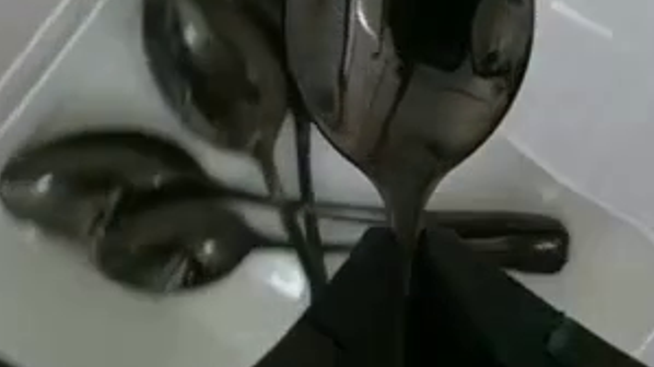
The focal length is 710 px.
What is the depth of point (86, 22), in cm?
26.1
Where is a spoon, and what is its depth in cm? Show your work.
Location: (217, 73)
Opposite edges: (188, 125), (267, 46)
Span in the image = sqrt((267 - 188)^2 + (125 - 46)^2) = 112 px
True span: about 3.9 cm
Distance = focal length * true span / span in the image = 710 * 3.9 / 112 = 24.7 cm
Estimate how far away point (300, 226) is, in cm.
26.6
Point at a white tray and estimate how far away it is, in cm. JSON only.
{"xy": [110, 341], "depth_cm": 25.7}
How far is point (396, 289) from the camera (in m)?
0.082
